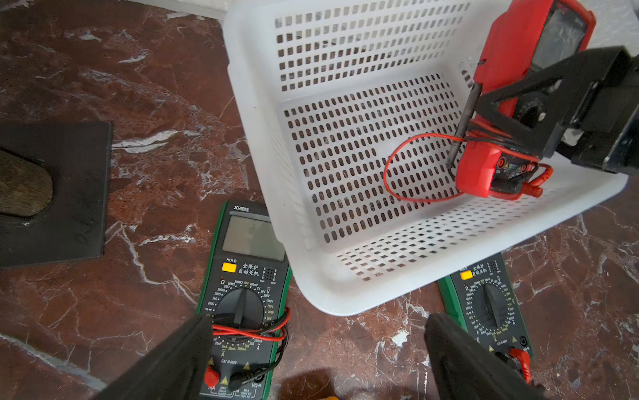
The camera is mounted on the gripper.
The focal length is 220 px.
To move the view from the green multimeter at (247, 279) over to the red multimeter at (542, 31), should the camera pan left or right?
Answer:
Right
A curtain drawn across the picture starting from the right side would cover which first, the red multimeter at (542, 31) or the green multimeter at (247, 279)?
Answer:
The red multimeter
